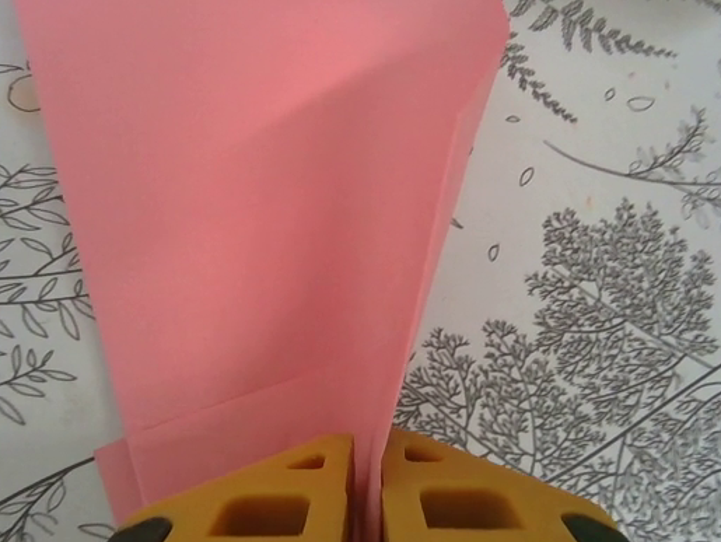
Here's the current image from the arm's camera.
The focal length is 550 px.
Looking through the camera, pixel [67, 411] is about 0.092 m away.
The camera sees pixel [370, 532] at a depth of 0.078 m.
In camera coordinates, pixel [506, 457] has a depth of 0.109 m.
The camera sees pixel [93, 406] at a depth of 0.093 m.
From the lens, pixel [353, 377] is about 0.104 m away.
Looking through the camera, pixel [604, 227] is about 0.129 m away.
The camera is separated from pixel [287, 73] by 0.111 m.
